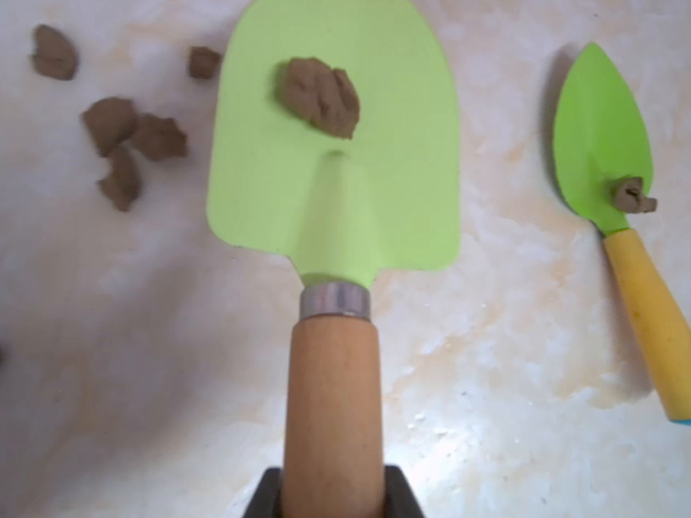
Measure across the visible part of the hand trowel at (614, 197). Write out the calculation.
Physical size ≈ 20.2 cm
Edge pixels: (574, 63), (682, 423)
Apparent size = √((682 - 574)² + (423 - 63)²) = 376 px
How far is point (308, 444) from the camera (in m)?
0.078
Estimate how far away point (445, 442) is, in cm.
19.8
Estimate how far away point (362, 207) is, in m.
0.107
